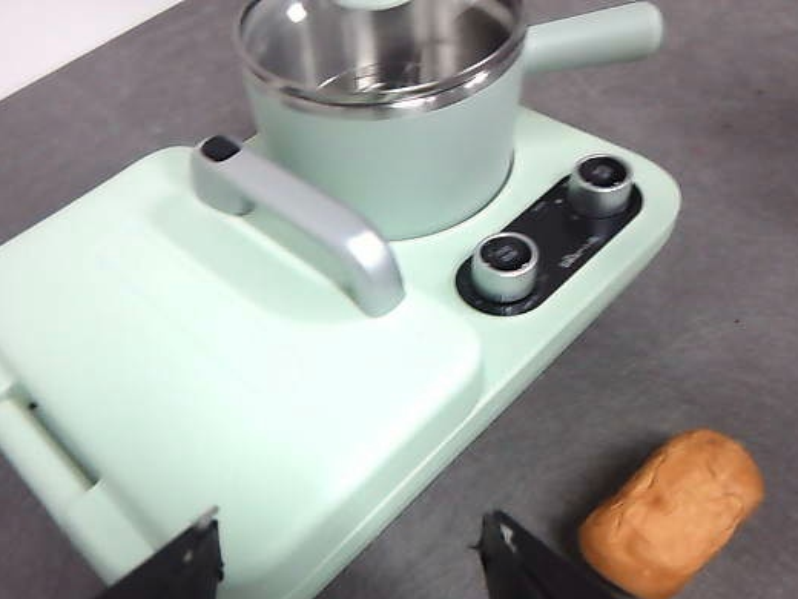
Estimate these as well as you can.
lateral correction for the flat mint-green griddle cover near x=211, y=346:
left by 2.6 inches
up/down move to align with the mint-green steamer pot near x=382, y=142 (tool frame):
up by 2.2 inches
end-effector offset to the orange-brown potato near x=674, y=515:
right by 5.6 inches; down by 3.8 inches; forward by 6.0 inches
